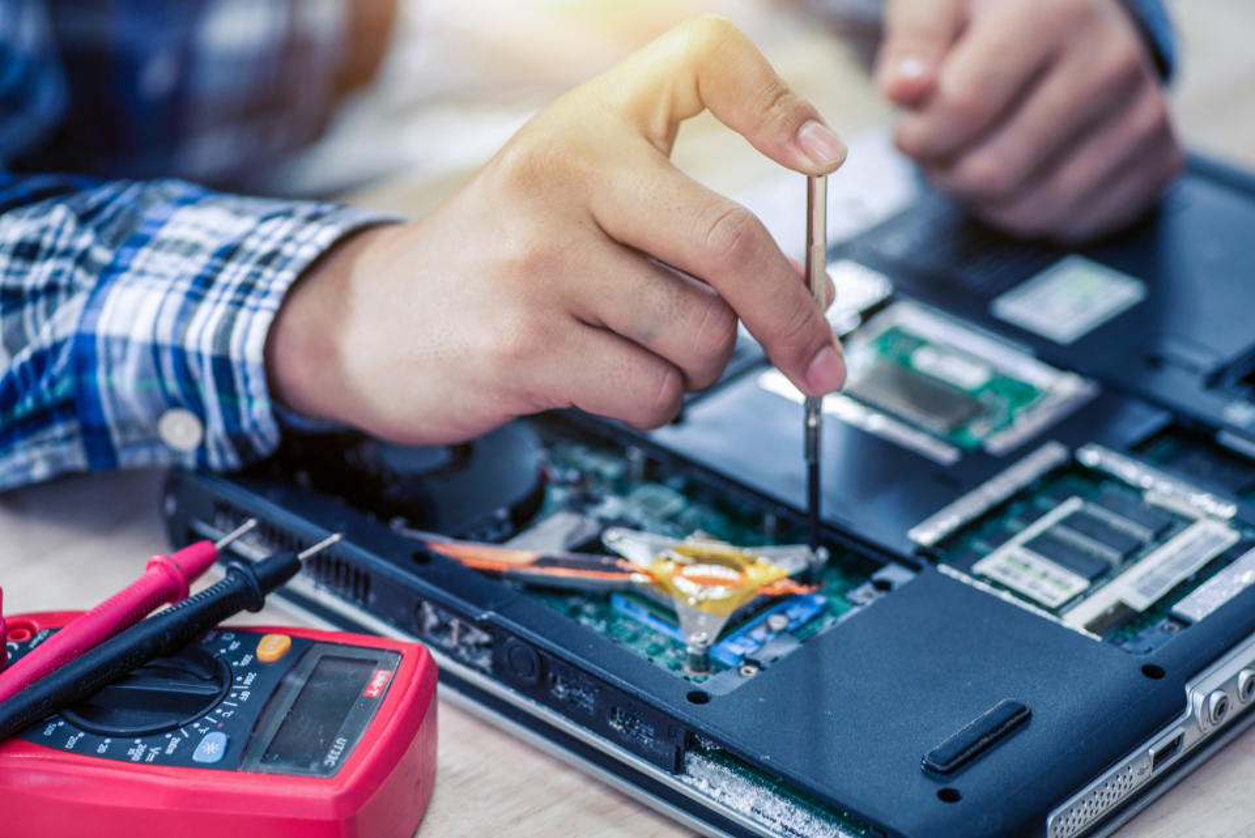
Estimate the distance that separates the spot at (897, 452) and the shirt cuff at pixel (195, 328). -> about 188 mm
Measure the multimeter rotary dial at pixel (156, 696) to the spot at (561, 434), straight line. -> about 162 mm
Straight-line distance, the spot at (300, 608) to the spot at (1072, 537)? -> about 193 mm
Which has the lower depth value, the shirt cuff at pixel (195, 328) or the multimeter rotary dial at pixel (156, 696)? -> the multimeter rotary dial
